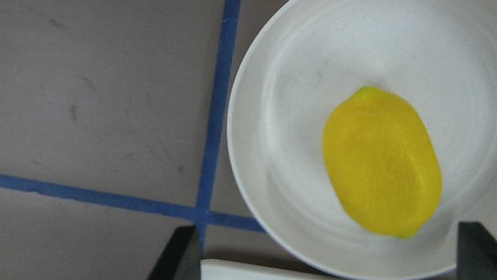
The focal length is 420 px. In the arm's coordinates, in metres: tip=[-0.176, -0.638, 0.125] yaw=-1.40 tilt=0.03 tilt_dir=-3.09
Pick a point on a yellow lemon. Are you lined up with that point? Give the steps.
Yellow lemon: at (378, 153)
Where the gripper would land: (313, 143)
Gap right in the picture ≈ 0.032 m
Gap up in the picture ≈ 0.011 m (as if seen from straight overhead; perspective puts the point's pixel below the landing spot)
Picture right, in the arm's axes = (cos(yaw), sin(yaw)) = (cos(-1.40), sin(-1.40)) = (0.170, -0.985)
Picture up, in the arm's axes = (-sin(yaw), cos(yaw)) = (0.985, 0.170)
Move = gap right × picture right + gap up × picture up = 0.032 × (0.170, -0.985) + 0.011 × (0.985, 0.170) = (0.016, -0.030) m
Target = tip + move = (-0.176, -0.638) + (0.016, -0.030) = (-0.160, -0.668) m
Distance to move = √(0.016² + (-0.030)²) = 0.034 m
Lined up (within 0.02 m)? 0.034 ≥ 0.02, so no
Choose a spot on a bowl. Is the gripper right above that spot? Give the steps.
Bowl: at (417, 29)
Where the gripper would land: (313, 143)
Gap right in the picture ≈ 0.065 m
Gap up in the picture ≈ 0.072 m
Picture right, in the arm's axes = (cos(yaw), sin(yaw)) = (cos(-1.40), sin(-1.40)) = (0.170, -0.985)
Picture up, in the arm's axes = (-sin(yaw), cos(yaw)) = (0.985, 0.170)
Move = gap right × picture right + gap up × picture up = 0.065 × (0.170, -0.985) + 0.072 × (0.985, 0.170) = (0.082, -0.052) m
Target = tip + move = (-0.176, -0.638) + (0.082, -0.052) = (-0.094, -0.690) m
Distance to move = √(0.082² + (-0.052)²) = 0.097 m
Lined up (within 0.02 m)? 0.097 ≥ 0.02, so no
